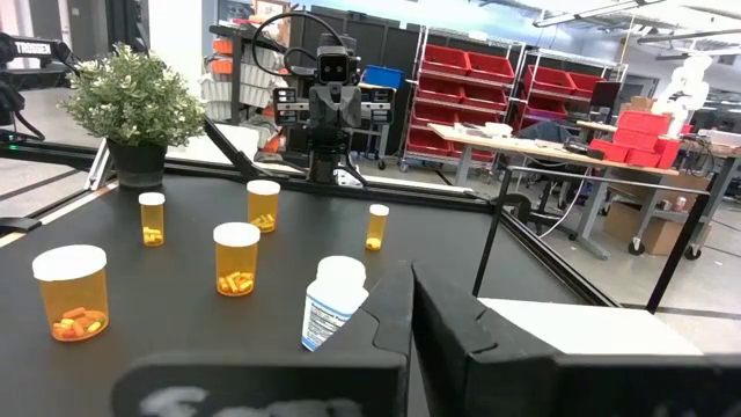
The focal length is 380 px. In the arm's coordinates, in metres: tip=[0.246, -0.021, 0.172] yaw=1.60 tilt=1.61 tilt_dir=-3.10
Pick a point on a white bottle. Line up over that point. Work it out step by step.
White bottle: pixel (332, 302)
Where the gripper would land: below the picture
Gap right in the picture ≈ -0.026 m
Gap up in the picture ≈ 0.167 m
Picture right, in the arm's axes = (cos(yaw), sin(yaw)) = (cos(1.60), sin(1.60)) = (-0.029, 1.000)
Picture up, in the arm's axes = (-sin(yaw), cos(yaw)) = (-1.000, -0.029)
Move = gap right × picture right + gap up × picture up = -0.026 × (-0.029, 1.000) + 0.167 × (-1.000, -0.029) = (-0.166, -0.031) m
Target = tip + move = (0.246, -0.021) + (-0.166, -0.031) = (0.080, -0.052) m
Distance to move = √((-0.166)² + (-0.031)²) = 0.169 m
Lined up already (within 0.02 m)? 0.169 ≥ 0.02, so no
